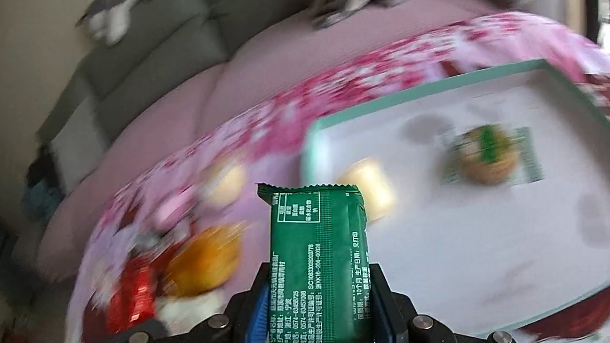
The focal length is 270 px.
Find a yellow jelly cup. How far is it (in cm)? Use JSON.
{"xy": [369, 188], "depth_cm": 20.4}
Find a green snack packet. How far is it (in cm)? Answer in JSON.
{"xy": [319, 263], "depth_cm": 10.2}
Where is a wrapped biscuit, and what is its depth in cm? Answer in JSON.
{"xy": [489, 156], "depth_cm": 17.9}
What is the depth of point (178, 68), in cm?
91.9
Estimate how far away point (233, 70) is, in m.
0.651
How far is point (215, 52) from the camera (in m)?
0.911
